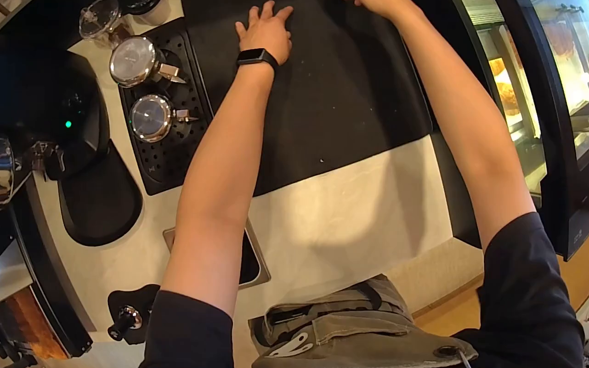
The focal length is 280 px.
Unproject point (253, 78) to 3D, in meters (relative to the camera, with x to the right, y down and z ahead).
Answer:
(-0.054, -0.140, 0.354)

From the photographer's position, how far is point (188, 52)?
46.8 centimetres

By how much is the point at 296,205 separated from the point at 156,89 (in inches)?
13.98

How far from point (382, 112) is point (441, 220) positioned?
267 mm

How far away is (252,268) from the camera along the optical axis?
52.4 centimetres

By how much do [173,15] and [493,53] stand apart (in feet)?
2.273

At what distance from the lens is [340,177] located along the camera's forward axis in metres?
0.526

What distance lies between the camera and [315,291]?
0.544 metres

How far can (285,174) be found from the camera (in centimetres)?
51.4

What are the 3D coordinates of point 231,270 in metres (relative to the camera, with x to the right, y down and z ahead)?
(-0.064, 0.090, 0.277)

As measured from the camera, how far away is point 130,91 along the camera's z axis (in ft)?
1.573

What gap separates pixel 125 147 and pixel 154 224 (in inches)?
6.30

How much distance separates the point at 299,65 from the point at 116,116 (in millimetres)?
378

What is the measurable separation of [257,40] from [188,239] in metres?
0.312

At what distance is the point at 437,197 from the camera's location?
544 mm

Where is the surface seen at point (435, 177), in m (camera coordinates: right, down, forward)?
(0.294, -0.010, 0.539)

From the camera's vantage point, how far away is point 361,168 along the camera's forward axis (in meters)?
0.528

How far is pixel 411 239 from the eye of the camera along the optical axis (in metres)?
0.550
